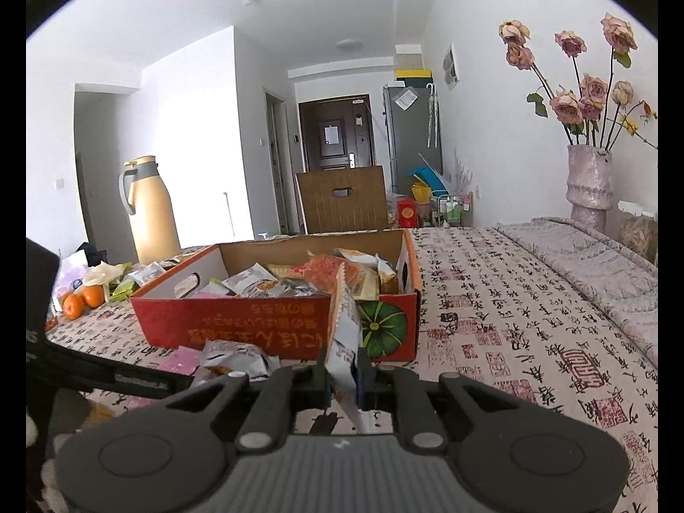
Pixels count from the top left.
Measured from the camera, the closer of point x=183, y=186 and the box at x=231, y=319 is the box at x=231, y=319.
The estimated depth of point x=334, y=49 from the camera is 3.1m.
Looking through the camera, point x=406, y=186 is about 2.9m away.
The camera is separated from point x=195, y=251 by 0.8m.
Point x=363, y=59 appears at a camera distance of 3.5m.
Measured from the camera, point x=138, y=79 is 2.2m away.
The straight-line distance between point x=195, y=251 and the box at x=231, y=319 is 0.6m.
